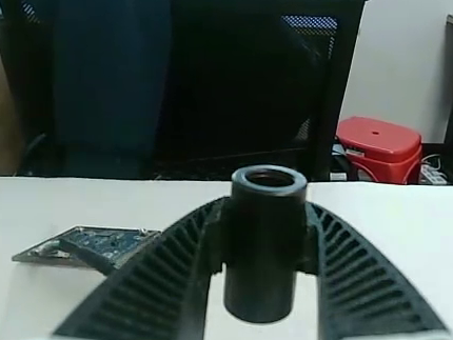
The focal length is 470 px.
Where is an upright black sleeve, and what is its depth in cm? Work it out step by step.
Location: (264, 252)
Edges: (224, 244), (303, 244)
Span in pixels = 303 - 224 = 79 px
Physical span ~ 2.2 cm
Depth = focal length * physical span / span in pixels = 470 * 2.2 / 79 = 13.1 cm
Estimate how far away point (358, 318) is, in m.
0.087
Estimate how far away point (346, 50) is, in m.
0.762
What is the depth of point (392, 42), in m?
2.551
